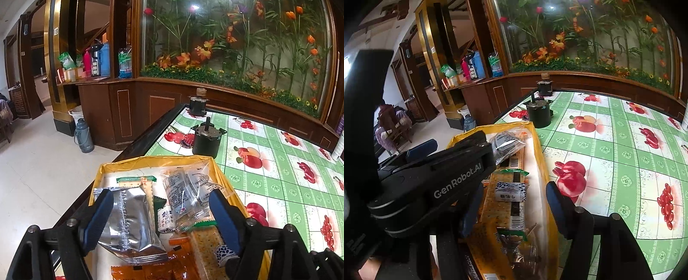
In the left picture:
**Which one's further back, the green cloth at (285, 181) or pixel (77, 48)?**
Pixel (77, 48)

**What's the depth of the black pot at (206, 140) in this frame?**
29.2 cm

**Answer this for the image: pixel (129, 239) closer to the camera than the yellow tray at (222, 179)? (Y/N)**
Y

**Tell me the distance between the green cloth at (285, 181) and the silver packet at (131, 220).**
33.1 cm

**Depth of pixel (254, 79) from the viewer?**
103.4 cm

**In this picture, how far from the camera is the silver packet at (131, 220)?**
13.0 cm

